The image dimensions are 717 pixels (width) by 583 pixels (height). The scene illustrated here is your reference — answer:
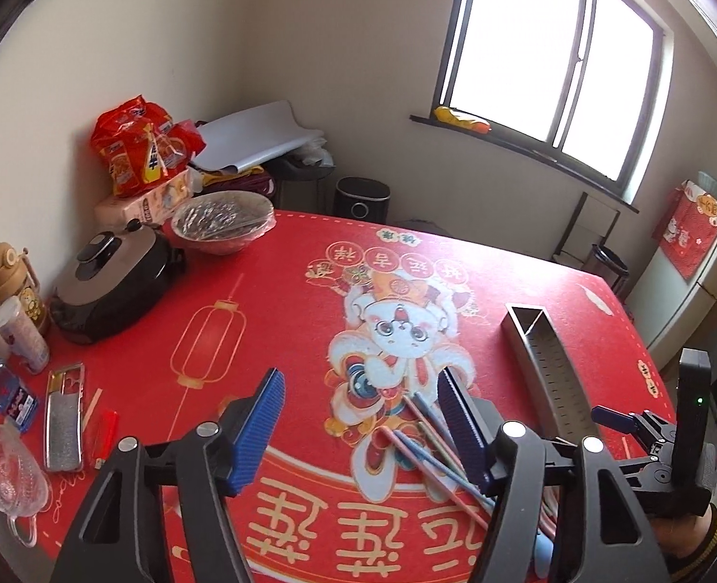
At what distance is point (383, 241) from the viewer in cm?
62.9

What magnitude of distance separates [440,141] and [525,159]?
444 millimetres

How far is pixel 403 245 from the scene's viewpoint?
2.070ft

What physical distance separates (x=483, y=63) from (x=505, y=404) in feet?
4.71

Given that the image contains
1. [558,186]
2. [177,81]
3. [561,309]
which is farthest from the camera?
[558,186]

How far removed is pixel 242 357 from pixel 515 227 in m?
1.50

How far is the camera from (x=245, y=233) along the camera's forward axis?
0.47 metres

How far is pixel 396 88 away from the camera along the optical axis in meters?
1.03

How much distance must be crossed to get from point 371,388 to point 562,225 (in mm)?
1596

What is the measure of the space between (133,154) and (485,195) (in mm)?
1409

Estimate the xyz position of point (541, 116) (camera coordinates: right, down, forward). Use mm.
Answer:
(947, -911, 1108)

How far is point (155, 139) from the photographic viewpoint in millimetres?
480

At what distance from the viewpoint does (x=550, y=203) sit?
1279 millimetres

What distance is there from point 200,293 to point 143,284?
0.10 meters

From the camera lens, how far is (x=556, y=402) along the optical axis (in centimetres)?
36.7

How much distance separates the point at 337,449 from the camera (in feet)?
0.97

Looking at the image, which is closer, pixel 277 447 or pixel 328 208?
pixel 277 447

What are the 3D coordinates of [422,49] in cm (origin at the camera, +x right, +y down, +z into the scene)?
(26.8, -101.5, 90.1)

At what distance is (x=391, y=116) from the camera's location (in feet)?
3.65

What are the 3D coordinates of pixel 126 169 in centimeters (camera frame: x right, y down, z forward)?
(-47.5, -25.3, 42.5)

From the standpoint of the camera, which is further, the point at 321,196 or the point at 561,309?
the point at 321,196

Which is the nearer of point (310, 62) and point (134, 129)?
point (134, 129)

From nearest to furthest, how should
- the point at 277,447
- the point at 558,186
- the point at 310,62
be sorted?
1. the point at 277,447
2. the point at 310,62
3. the point at 558,186
